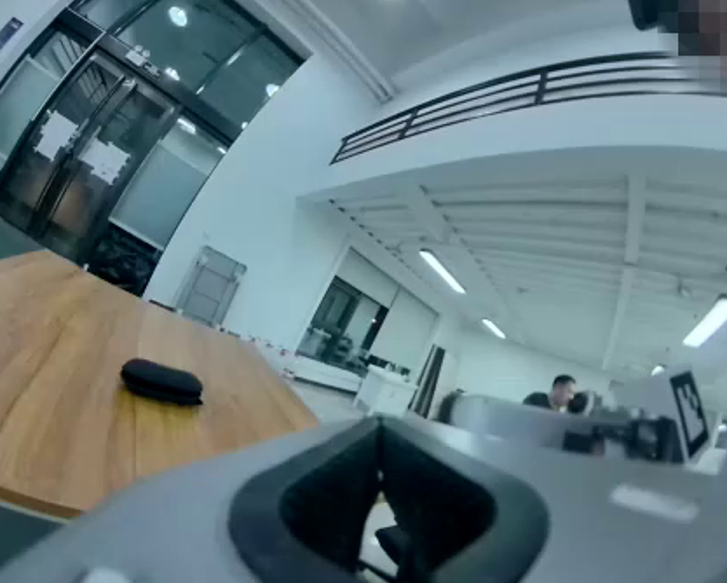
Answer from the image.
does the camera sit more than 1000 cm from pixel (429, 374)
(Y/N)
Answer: N
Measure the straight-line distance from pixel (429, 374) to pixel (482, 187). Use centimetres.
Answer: Approximately 434.1 cm.
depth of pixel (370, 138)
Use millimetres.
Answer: Maybe 3148 mm.
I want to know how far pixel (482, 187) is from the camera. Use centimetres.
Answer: Roughly 197.3 cm from the viewpoint.
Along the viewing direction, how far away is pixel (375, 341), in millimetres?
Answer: 5042 mm from the camera.
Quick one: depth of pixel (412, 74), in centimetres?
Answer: Roughly 328.4 cm from the viewpoint.
